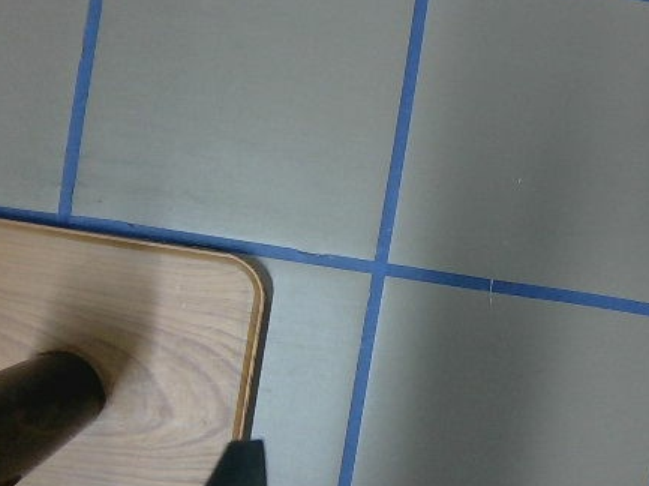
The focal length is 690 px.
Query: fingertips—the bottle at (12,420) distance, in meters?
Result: Approximately 0.369 meters
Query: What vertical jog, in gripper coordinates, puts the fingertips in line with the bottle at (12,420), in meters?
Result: Down 0.098 meters
